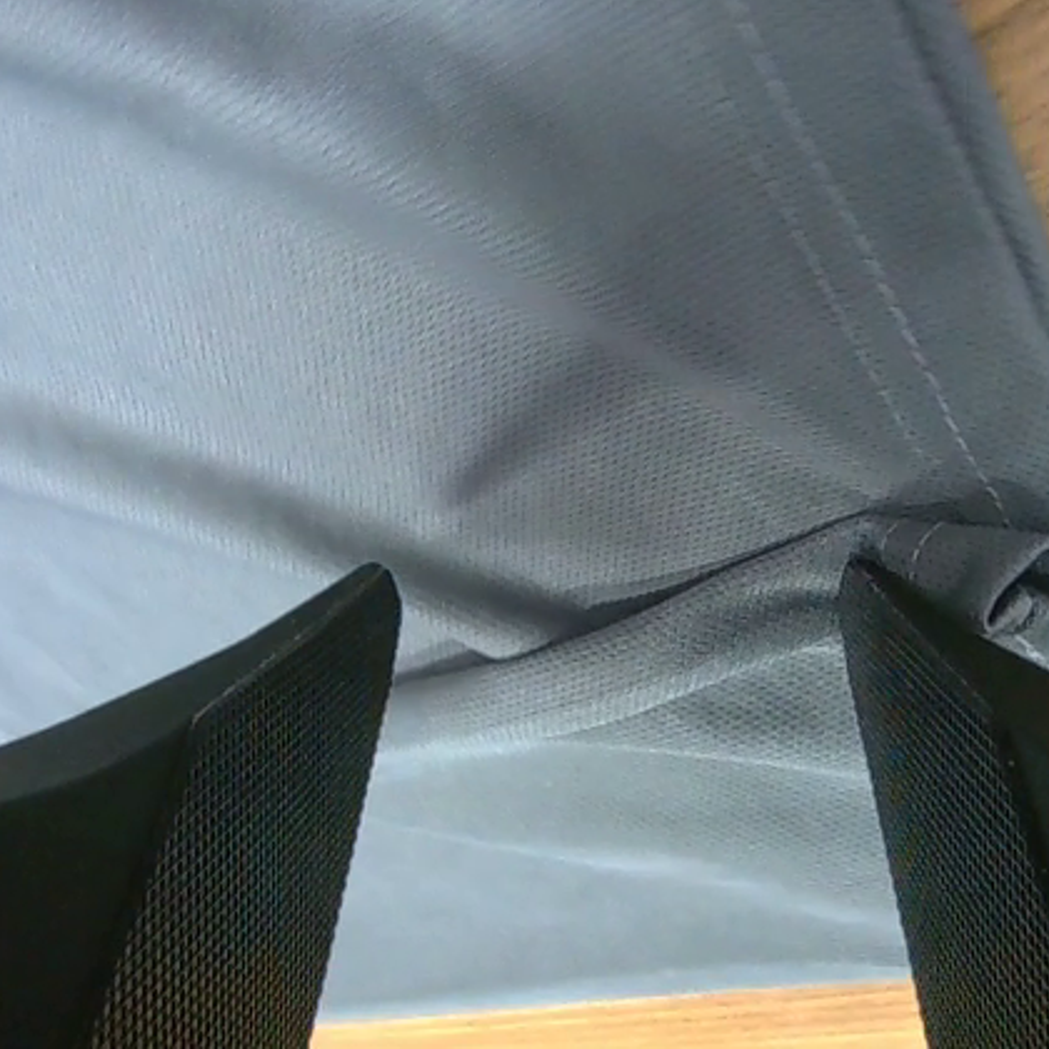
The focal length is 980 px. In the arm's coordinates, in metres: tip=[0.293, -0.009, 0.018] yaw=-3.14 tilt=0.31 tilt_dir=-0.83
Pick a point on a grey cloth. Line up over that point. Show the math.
Grey cloth: at (533, 231)
Where the gripper would land: (621, 563)
Gap right in the image ≈ -0.011 m
Gap up in the image ≈ 0.053 m
Image right, in the arm's axes = (cos(yaw), sin(yaw)) = (cos(-3.14), sin(-3.14)) = (-1.000, -0.002)
Image up, in the arm's axes = (-sin(yaw), cos(yaw)) = (0.002, -1.000)
Move = gap right · image right + gap up · image up = -0.011 · (-1.000, -0.002) + 0.053 · (0.002, -1.000) = (0.011, -0.053) m
New position = tip + move = (0.293, -0.009) + (0.011, -0.053) = (0.304, -0.062) m
Distance to move = √(0.011² + (-0.053)²) = 0.054 m
Lined up before the move (within 0.02 m)? 0.054 ≥ 0.02, so no
